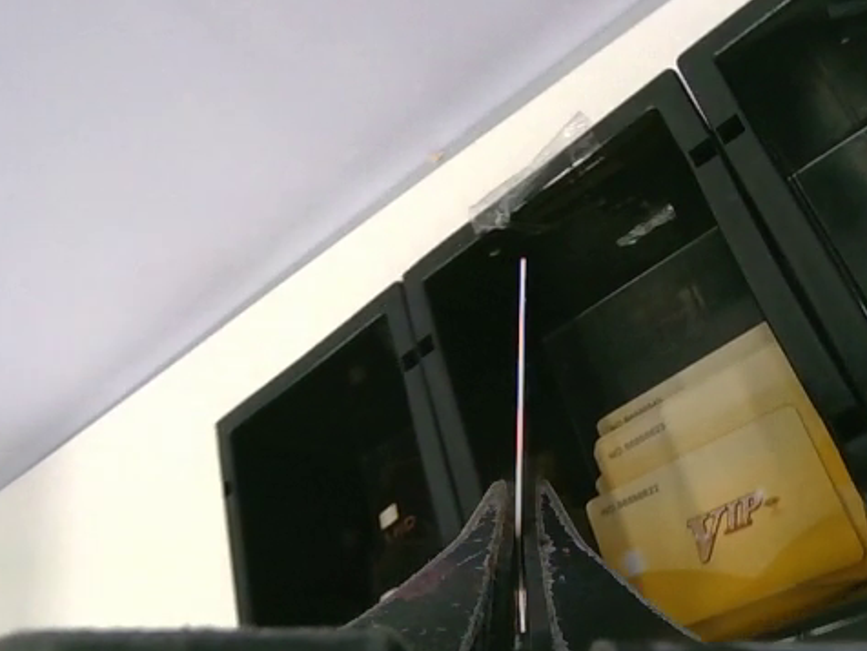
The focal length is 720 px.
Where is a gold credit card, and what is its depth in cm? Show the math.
Pixel: (736, 522)
Edge pixels: (688, 455), (759, 598)
Apparent size = sqrt((759 - 688)^2 + (598 - 455)^2) = 160 px
Real size ≈ 5.4 cm
Distance from the camera = focal length * real size / apparent size = 720 * 5.4 / 160 = 24.3 cm
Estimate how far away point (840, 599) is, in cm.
20.2
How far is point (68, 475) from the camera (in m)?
0.565
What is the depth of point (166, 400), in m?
0.500
